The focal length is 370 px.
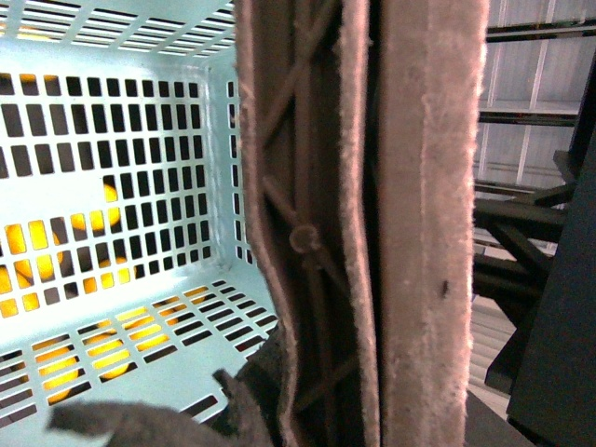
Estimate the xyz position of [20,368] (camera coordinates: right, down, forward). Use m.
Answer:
(-0.197, 0.099, 0.261)

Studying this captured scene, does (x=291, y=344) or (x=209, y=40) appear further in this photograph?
(x=209, y=40)

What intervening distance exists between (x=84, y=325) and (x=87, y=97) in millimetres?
182

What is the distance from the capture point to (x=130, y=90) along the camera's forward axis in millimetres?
296

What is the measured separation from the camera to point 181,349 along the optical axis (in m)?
0.276

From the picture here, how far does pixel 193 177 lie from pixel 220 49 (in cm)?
11.3

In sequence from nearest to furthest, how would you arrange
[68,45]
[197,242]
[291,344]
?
[291,344] → [68,45] → [197,242]

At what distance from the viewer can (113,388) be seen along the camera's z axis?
24.1cm

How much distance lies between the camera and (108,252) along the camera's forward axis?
31.3 centimetres

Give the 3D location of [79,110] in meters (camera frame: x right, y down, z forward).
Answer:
(-0.164, -0.089, 0.277)

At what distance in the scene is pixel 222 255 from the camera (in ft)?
1.241

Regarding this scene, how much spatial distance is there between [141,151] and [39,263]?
117mm

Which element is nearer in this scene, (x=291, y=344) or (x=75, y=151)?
(x=291, y=344)

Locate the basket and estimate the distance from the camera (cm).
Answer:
(55, 199), 27.7 cm

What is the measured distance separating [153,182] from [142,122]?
52 millimetres

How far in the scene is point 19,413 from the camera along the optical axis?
227mm

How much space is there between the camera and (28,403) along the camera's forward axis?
0.230 metres

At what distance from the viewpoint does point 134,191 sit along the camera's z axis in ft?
1.030
